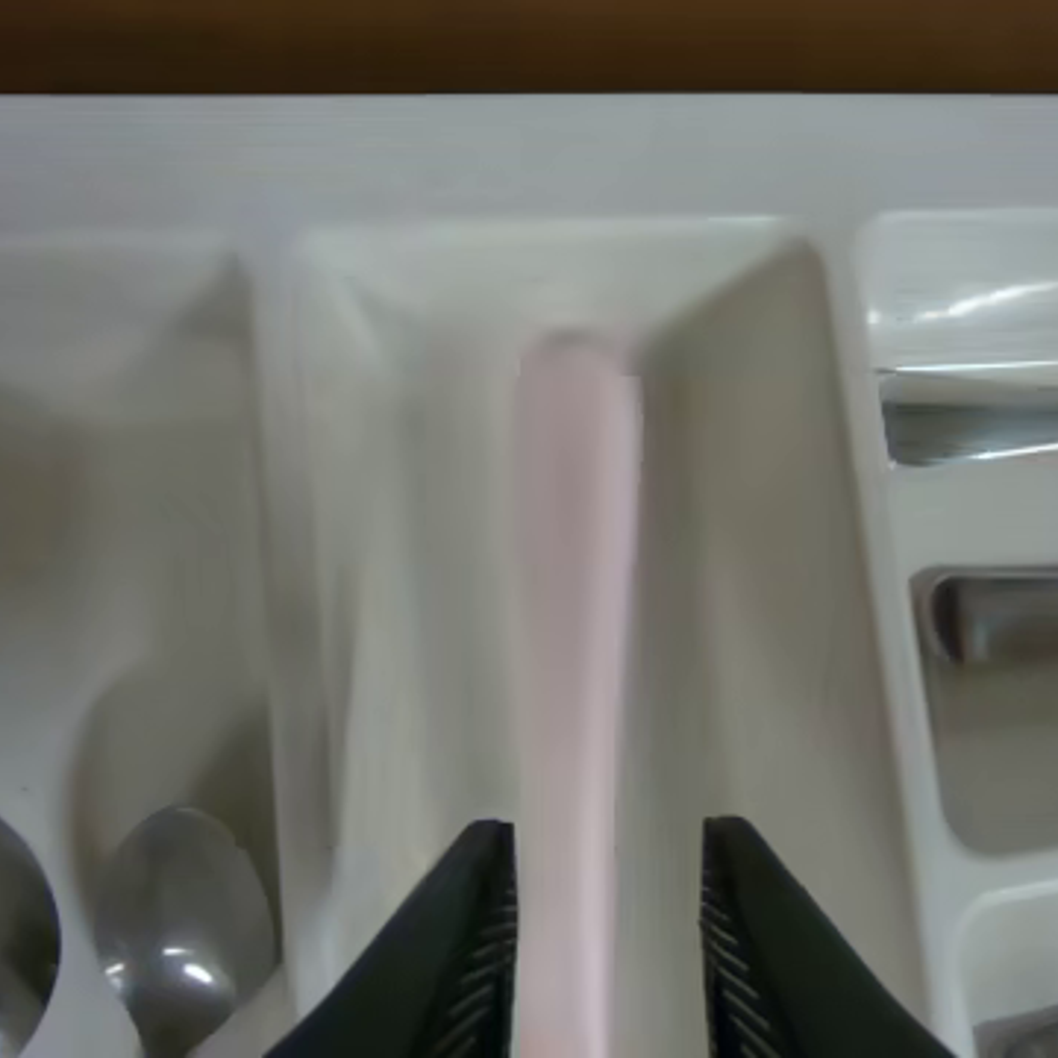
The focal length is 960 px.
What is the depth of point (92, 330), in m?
0.15
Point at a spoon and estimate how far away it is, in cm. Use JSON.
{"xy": [180, 924], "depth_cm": 15.1}
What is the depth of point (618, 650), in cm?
18.0
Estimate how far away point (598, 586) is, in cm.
18.0
